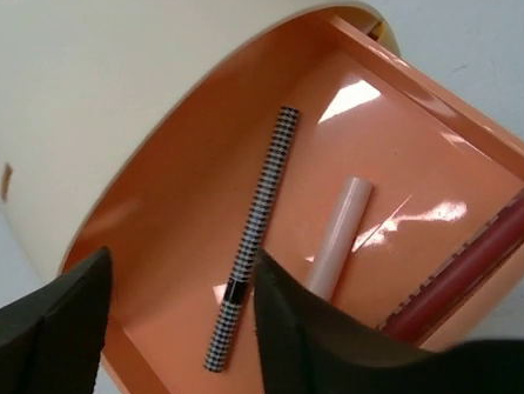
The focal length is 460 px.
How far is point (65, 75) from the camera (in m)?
0.190
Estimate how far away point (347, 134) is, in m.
0.206
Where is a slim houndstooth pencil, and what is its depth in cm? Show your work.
Pixel: (256, 222)
Edges: (211, 371), (291, 108)
Apparent size = sqrt((291 - 211)^2 + (371 - 108)^2) = 275 px
Real size ≈ 13.0 cm
Depth = focal length * real size / apparent size = 460 * 13.0 / 275 = 21.7 cm
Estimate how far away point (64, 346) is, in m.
0.098
